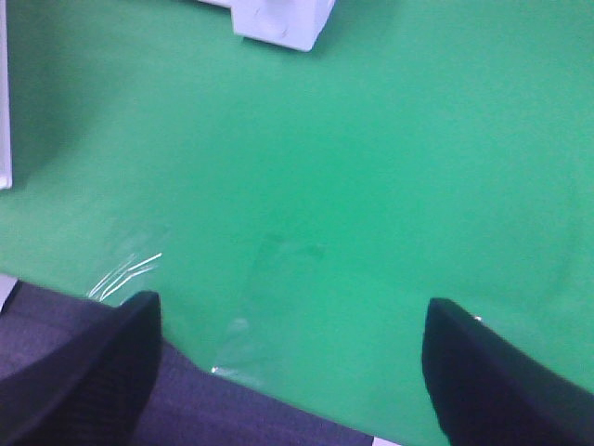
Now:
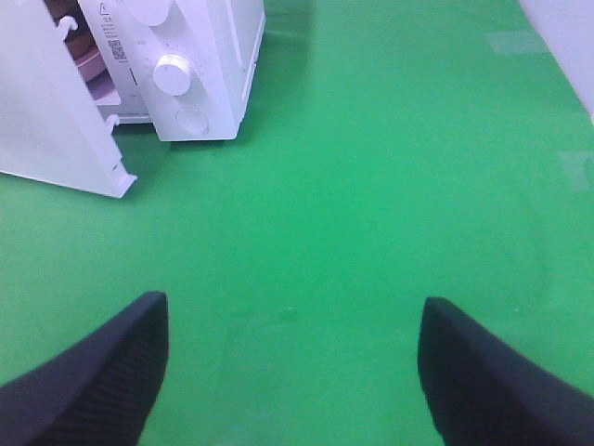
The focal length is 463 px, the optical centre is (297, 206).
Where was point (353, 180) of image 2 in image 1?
[412, 130]
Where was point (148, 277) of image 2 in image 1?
[199, 177]
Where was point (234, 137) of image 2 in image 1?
[308, 48]
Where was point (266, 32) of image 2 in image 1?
out of view
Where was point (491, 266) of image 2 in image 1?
[516, 255]
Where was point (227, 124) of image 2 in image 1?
[305, 33]
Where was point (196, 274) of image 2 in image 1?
[242, 186]
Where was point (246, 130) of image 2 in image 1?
[322, 44]
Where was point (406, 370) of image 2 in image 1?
[406, 327]
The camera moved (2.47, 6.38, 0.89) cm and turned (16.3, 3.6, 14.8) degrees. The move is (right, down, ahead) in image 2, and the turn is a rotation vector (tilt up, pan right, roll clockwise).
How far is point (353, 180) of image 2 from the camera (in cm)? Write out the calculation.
Match in image 1: (412, 130)
Lens distortion: small
Without the rotation = (412, 130) rotated by (-16.3, -3.6, -14.8) degrees = (375, 239)
Disparity in y = 239 - 180 = 59 px
Pixels from centre = 239 - 206 = 33 px
Depth = (focal length · move down - pixels from centre · move ahead) / disparity = (463 · 6.38 - 33 · 0.89) / 59 = (2953.94 - 29.37) / 59 = 2924.57 / 59 = 49.6 cm
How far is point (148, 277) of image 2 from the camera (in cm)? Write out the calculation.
Match in image 1: (199, 177)
Lens distortion: small
Without the rotation = (199, 177) rotated by (-16.3, -3.6, -14.8) degrees = (178, 341)
Disparity in y = 341 - 277 = 64 px
Pixels from centre = 341 - 206 = 135 px
Depth = (focal length · move down - pixels from centre · move ahead) / disparity = (463 · 6.38 - 135 · 0.89) / 64 = (2953.94 - 120.15) / 64 = 2833.79 / 64 = 44.3 cm
